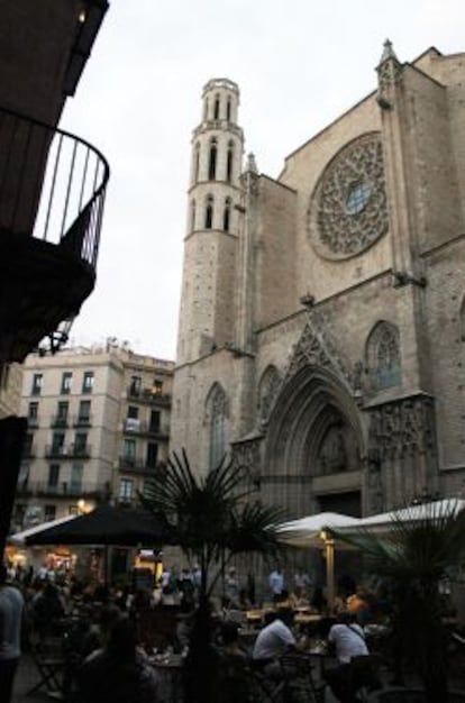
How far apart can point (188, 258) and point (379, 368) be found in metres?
13.7

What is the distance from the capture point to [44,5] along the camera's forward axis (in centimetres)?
739

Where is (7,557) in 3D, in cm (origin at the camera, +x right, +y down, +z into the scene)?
(-1093, 1000, 3183)

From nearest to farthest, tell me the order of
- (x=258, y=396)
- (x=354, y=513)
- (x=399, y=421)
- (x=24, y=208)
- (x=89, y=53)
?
1. (x=24, y=208)
2. (x=89, y=53)
3. (x=399, y=421)
4. (x=354, y=513)
5. (x=258, y=396)

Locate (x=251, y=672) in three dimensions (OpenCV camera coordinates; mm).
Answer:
(164, 2845, 5820)

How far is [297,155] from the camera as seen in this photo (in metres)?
27.3

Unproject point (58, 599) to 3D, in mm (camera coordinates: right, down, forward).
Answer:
(-2660, 3796, 10055)

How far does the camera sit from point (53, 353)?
7.00 metres

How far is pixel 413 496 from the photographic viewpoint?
1466 centimetres

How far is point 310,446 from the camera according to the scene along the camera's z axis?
66.4ft

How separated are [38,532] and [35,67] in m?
6.11

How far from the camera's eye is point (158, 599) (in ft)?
46.0

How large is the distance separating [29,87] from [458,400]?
38.2 feet

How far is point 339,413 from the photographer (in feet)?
64.3

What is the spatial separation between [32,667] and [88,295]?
22.3 feet

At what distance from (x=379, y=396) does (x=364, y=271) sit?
655cm

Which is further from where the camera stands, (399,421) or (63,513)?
(63,513)

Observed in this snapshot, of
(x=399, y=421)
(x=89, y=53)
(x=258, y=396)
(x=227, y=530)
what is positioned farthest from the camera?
(x=258, y=396)

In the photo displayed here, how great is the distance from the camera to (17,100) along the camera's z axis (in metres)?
6.88

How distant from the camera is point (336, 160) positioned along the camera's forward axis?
82.0 ft

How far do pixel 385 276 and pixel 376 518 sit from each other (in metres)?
8.56

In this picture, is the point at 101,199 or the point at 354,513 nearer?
the point at 101,199

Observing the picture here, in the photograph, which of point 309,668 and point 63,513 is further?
point 63,513
